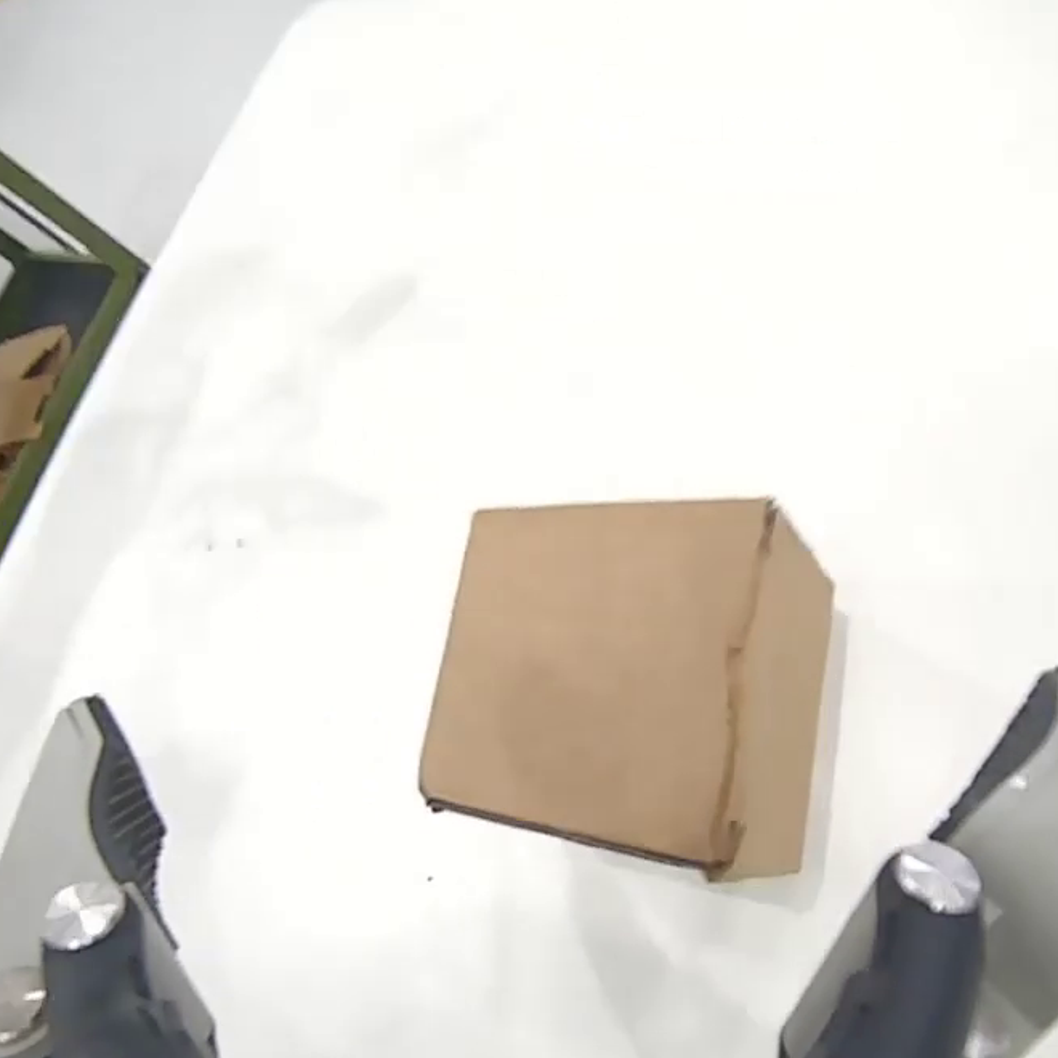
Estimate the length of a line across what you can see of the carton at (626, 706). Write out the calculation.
Real size: about 8.3 cm
Edge pixels: (605, 848), (659, 501)
Apparent size = sqrt((659 - 605)^2 + (848 - 501)^2) = 351 px
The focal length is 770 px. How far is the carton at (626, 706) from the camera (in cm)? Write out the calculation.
Distance = focal length * real size / apparent size = 770 * 8.3 / 351 = 18.2 cm
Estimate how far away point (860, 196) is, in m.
0.267
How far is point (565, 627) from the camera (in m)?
0.191
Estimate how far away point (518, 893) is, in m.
0.267
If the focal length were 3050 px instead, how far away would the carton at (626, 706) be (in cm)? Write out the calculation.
Distance = focal length * real size / apparent size = 3050 * 8.3 / 351 = 72.1 cm
